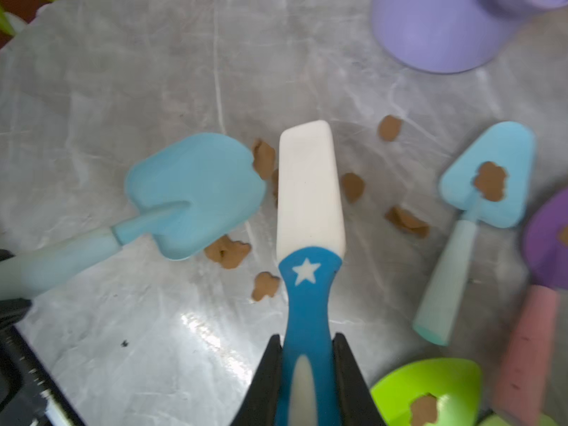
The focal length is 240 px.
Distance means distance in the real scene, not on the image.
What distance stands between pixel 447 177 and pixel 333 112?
133 mm

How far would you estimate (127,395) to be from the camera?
0.230m

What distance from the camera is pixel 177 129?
11.37 inches

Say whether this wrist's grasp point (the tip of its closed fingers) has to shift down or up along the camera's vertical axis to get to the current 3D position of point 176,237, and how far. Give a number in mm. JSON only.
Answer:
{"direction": "up", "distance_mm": 35}

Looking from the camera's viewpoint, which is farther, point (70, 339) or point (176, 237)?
point (70, 339)

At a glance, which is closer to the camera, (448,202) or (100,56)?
(448,202)

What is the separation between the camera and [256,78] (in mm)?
289

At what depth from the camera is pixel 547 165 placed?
0.215 m

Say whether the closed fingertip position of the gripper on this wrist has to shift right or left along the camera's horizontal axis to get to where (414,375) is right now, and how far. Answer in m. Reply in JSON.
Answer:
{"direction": "right", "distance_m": 0.098}

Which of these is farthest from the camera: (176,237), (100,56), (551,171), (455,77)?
(100,56)

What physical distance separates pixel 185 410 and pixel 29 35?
1.635 ft

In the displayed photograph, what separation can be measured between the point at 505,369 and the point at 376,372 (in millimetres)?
94

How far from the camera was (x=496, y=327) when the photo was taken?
0.634 ft

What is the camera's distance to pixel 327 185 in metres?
0.124

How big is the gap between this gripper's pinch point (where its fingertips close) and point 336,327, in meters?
0.133

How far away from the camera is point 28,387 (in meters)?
0.245

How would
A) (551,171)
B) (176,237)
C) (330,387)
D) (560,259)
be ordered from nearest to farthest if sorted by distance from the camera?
(330,387) < (176,237) < (560,259) < (551,171)

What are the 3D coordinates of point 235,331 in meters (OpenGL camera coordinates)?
(-0.044, -0.102, -0.227)

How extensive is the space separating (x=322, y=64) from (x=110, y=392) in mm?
379

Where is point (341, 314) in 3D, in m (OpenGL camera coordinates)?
(0.053, -0.086, -0.215)

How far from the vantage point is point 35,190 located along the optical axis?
0.982ft

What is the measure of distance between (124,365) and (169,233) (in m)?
0.159

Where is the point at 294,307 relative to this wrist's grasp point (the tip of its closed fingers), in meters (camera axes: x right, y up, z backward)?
(-0.004, 0.016, 0.002)

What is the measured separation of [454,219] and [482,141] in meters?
0.075

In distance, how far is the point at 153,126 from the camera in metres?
0.295

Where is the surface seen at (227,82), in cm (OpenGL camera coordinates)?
(-6.6, 14.6, -29.4)

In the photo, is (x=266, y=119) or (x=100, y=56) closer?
(x=266, y=119)
